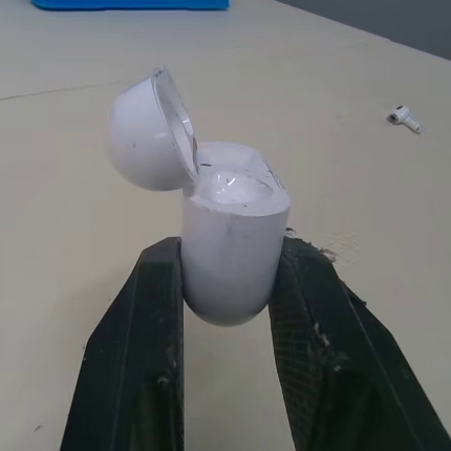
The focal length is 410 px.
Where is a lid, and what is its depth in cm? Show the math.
Pixel: (152, 142)
Edges: (128, 89), (172, 189)
Size in the image = sqrt((172 - 128)^2 + (189 - 89)^2) = 109 px
True size: about 2.0 cm
Depth = focal length * true size / size in the image = 410 * 2.0 / 109 = 7.5 cm
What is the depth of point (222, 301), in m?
0.080
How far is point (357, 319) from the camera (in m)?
0.066
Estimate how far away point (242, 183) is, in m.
0.077
